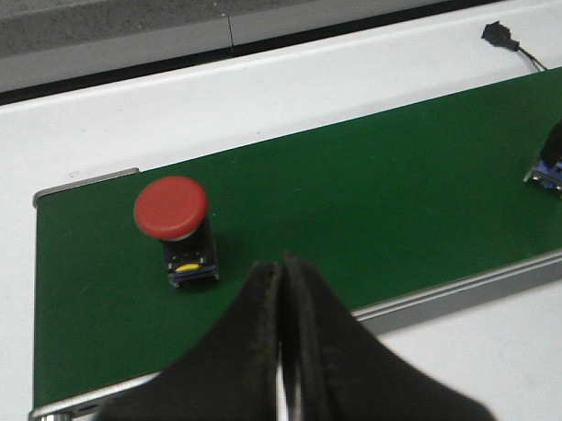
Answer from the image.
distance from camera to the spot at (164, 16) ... 43.7 centimeters
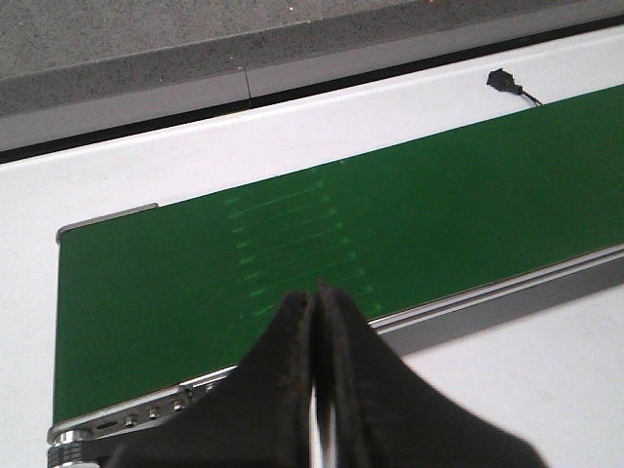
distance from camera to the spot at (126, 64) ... 48.2 centimeters
